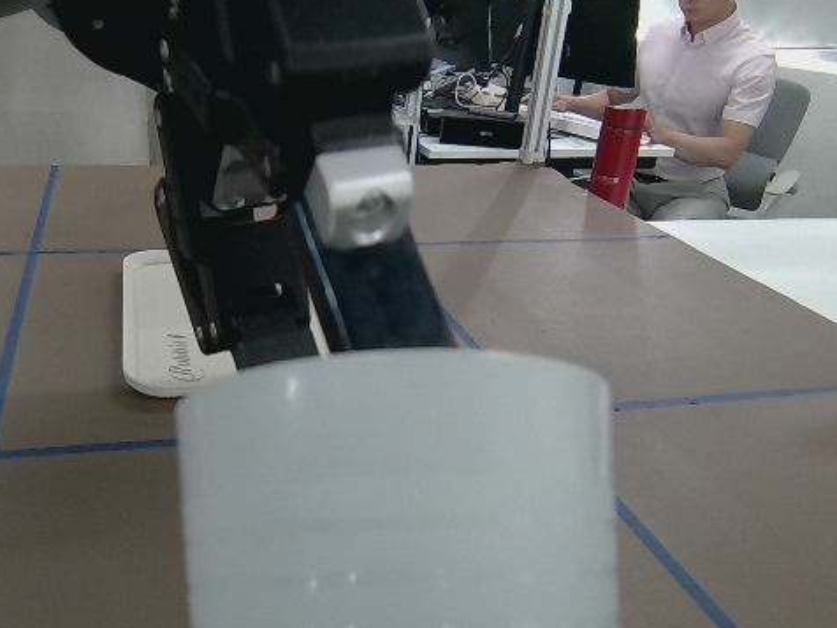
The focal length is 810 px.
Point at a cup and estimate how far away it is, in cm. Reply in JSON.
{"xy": [398, 512], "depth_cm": 10.7}
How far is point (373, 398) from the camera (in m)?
0.11
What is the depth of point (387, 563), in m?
0.11
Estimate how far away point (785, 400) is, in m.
0.67
